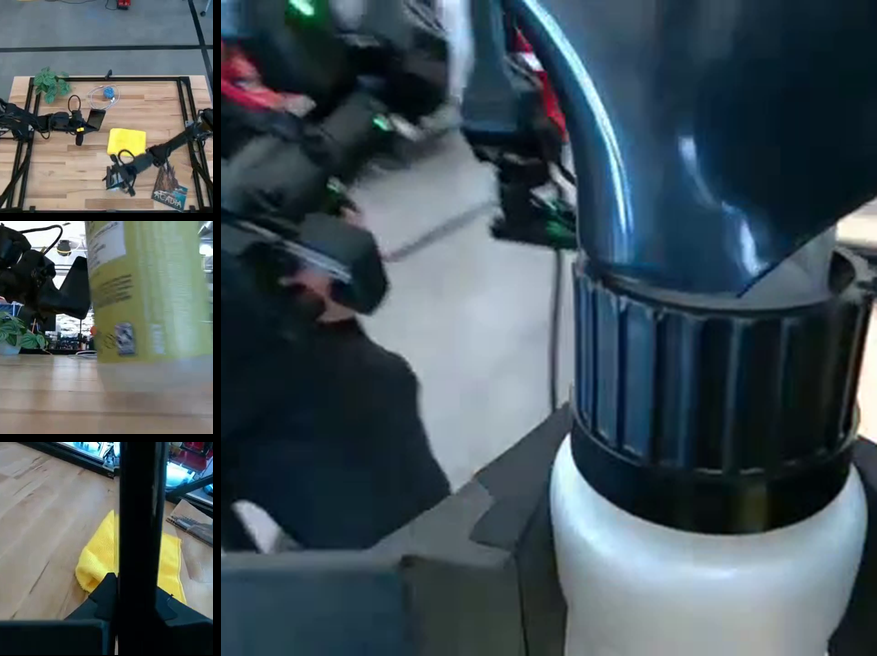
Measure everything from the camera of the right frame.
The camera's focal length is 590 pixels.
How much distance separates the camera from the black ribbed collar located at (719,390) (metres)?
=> 0.059 m or so.
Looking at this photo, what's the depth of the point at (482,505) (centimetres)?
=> I'd estimate 6.8 cm.
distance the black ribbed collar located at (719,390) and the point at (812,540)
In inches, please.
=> Estimated: 0.8 in.
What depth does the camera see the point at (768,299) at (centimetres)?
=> Around 5.8 cm.
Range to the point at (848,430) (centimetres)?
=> About 6.4 cm.
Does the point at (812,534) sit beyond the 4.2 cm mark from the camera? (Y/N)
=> Y
